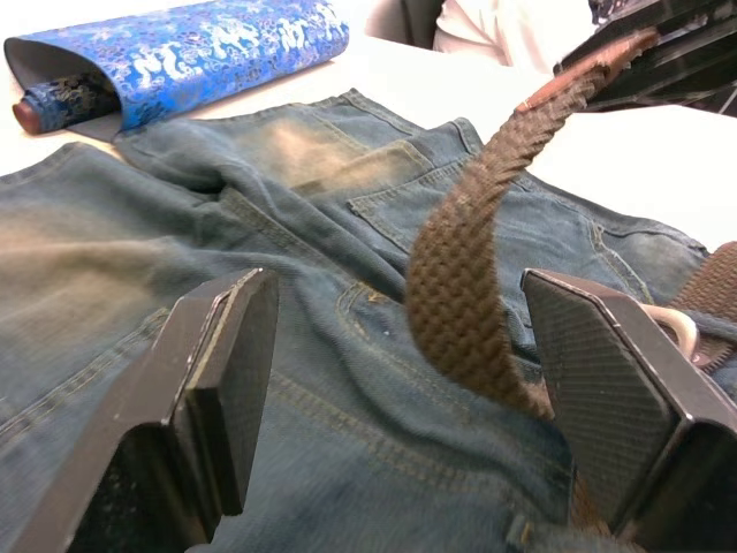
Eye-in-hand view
depth of pixel (546, 257)
[metres] Tell me briefly.

From where the picture was taken, pixel (546, 257) is about 0.305 m away.

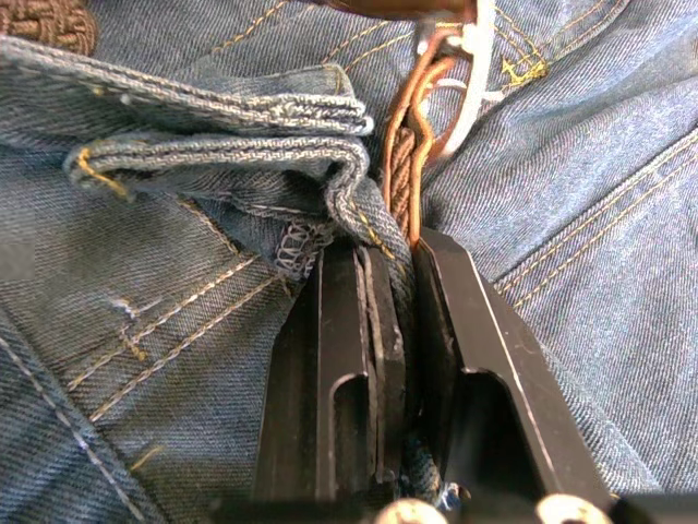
depth of pixel (286, 238)
[metres] Tell me briefly.

From where the picture was taken, pixel (286, 238) is about 0.095 m away.

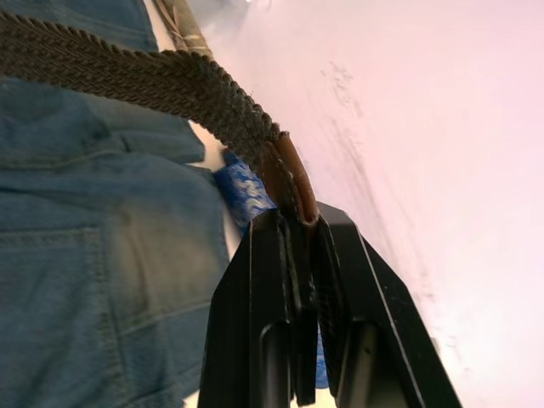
depth of pixel (34, 142)
[metres] Tell me briefly.

From where the picture was taken, pixel (34, 142) is about 0.266 m away.

